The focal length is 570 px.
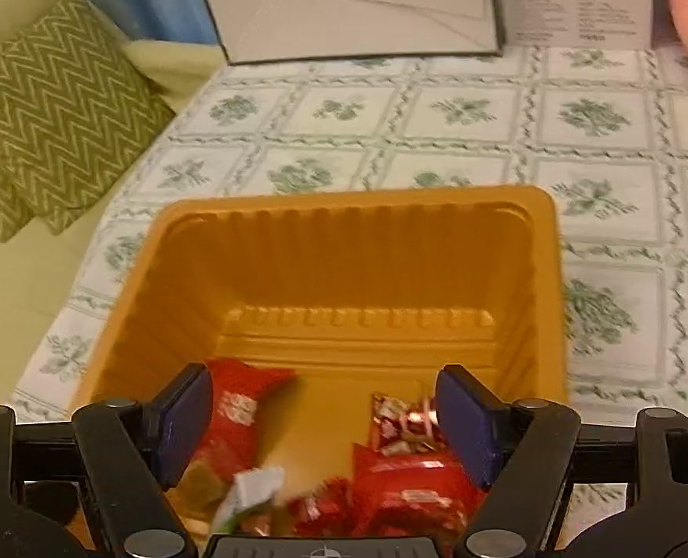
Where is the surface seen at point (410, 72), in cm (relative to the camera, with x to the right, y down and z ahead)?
(5.8, -17.7, 47.9)

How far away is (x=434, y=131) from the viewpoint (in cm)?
41.9

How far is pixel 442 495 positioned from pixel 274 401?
0.375 feet

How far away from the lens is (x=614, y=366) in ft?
0.891

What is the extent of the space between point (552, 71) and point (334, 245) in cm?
26.7

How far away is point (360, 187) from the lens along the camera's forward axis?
1.294 feet

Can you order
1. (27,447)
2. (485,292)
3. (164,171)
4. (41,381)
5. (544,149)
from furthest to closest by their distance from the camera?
(164,171), (544,149), (41,381), (485,292), (27,447)

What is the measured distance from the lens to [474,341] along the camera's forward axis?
0.992 feet

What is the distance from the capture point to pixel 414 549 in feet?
0.195

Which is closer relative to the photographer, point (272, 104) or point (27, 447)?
point (27, 447)

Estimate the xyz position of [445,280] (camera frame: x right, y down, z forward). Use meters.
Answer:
(0.054, 0.001, 0.307)

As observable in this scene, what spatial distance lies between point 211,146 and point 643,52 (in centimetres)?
38.1

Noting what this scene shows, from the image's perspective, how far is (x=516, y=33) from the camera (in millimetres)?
466

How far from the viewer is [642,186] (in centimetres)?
33.6

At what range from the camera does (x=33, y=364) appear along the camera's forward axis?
1.177 ft

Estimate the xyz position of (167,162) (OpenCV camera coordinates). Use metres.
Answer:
(-0.149, -0.098, 0.471)

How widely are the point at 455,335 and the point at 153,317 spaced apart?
0.160 meters

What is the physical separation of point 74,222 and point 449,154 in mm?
878

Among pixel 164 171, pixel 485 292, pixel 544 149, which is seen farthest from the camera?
pixel 164 171

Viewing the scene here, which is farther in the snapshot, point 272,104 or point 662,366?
point 272,104

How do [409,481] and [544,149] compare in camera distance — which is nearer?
[409,481]

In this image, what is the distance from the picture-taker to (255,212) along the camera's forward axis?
30.9cm

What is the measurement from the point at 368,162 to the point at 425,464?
0.781 ft
